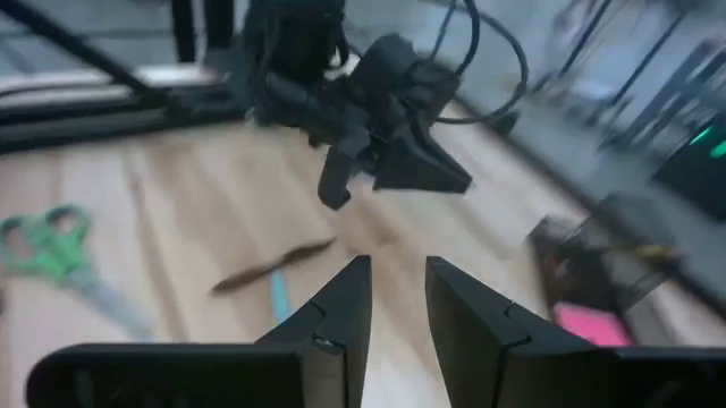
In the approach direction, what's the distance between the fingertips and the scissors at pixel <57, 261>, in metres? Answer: Around 0.205 m forward.
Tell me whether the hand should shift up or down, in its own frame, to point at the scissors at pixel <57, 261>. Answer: It's down.
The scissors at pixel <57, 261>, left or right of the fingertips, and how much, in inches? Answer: About 11.7 in to the left.
